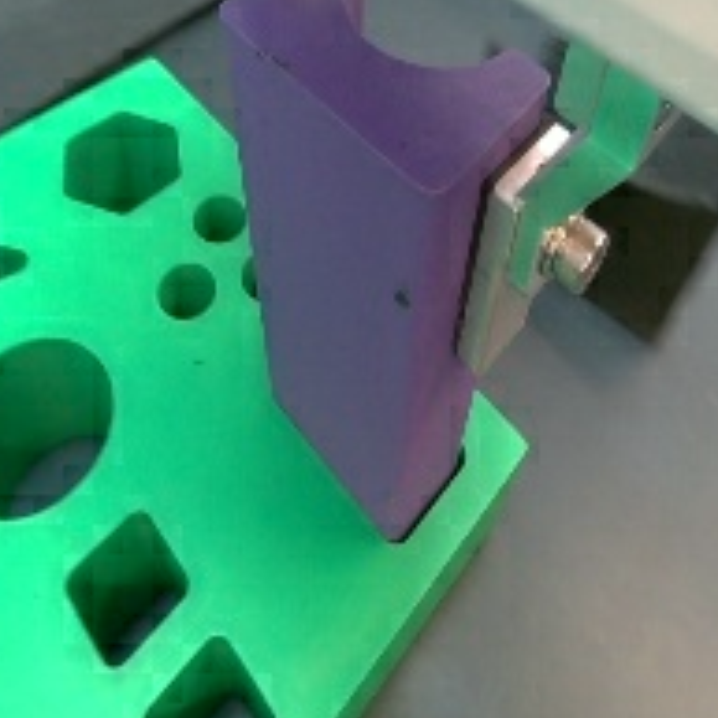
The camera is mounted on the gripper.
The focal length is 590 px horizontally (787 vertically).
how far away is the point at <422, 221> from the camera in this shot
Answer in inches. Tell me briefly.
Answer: Roughly 4.0 inches from the viewpoint.
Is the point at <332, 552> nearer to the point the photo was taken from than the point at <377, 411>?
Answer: no
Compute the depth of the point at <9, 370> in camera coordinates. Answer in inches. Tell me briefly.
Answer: Somewhere near 8.0 inches.
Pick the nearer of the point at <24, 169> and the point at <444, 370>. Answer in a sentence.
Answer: The point at <444, 370> is closer to the camera.
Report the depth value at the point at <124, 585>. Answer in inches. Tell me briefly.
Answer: 7.4 inches from the camera.
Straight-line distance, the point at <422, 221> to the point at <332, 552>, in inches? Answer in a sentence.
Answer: I get 4.1 inches.
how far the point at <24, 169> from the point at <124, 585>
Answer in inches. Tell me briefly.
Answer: About 5.6 inches apart.
